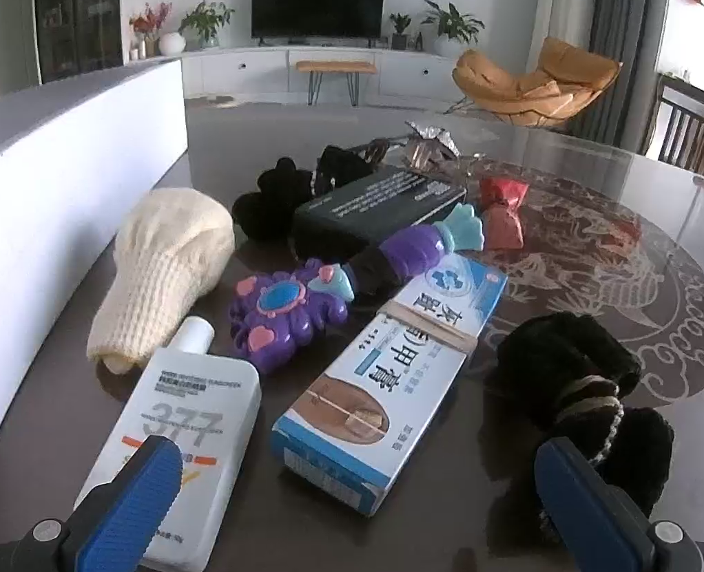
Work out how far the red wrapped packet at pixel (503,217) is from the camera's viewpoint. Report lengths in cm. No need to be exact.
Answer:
28 cm
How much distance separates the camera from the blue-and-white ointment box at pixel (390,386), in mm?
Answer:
163 mm
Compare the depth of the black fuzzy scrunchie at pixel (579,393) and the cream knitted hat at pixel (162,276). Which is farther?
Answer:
The cream knitted hat
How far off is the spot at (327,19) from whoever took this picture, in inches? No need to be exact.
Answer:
100 in
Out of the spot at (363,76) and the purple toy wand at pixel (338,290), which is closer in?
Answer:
The purple toy wand at pixel (338,290)
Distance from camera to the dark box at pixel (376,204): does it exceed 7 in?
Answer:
Yes
